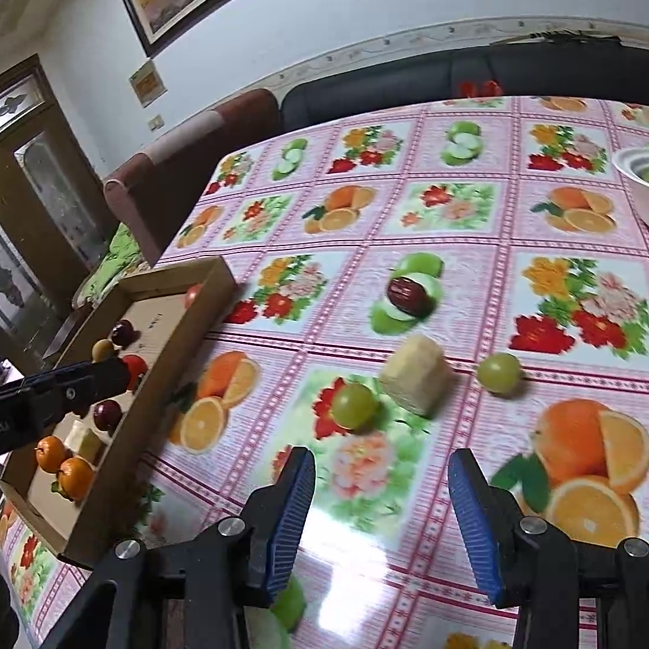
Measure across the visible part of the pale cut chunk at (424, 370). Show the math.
True size ≈ 3.7 cm
Opposite edges: (396, 403), (443, 350)
Size in the image = √((443 - 396)² + (403 - 350)²) = 71 px
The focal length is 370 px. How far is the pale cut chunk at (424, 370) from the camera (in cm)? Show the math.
Distance = focal length × true size / size in the image = 370 × 3.7 / 71 = 19.3 cm
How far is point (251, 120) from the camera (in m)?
1.393
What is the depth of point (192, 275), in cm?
34.3
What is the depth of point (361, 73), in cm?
118.8
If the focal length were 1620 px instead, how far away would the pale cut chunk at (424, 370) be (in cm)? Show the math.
Distance = focal length × true size / size in the image = 1620 × 3.7 / 71 = 84.4 cm
